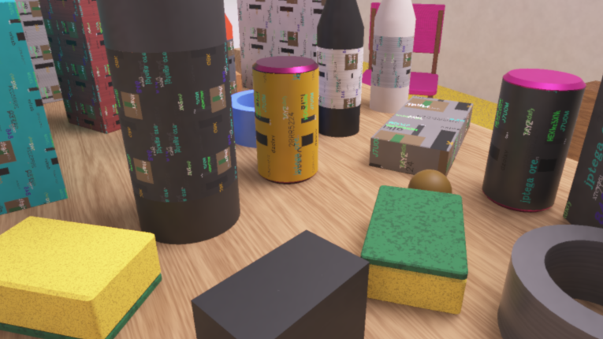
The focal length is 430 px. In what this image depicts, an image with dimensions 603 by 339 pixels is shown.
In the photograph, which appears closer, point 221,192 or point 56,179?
point 221,192

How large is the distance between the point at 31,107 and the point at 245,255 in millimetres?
231

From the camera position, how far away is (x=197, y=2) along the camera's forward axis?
28.7 centimetres

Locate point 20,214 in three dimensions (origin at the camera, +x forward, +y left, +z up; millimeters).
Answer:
(401, 255, -41)

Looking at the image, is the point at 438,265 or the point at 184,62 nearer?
the point at 438,265

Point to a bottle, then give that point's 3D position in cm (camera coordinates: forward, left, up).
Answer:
(392, 42), at (61.1, -13.3, 18.4)

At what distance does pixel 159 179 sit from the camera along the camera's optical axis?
33.0 cm

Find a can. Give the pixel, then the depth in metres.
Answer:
(531, 138), 0.359 metres

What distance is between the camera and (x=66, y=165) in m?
0.496

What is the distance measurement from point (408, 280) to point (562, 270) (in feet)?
0.344

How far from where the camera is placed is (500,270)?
1.047 ft

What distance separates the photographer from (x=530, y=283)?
236 millimetres

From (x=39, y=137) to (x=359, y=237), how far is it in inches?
11.78

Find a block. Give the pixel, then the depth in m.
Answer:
(287, 304), 0.210 m

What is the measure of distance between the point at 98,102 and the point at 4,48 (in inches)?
8.37

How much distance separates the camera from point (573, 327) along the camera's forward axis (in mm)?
208

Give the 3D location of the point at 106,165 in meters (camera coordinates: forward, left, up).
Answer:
(0.494, 0.221, 0.004)

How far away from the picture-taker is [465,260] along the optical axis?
275mm

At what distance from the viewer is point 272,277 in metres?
0.229
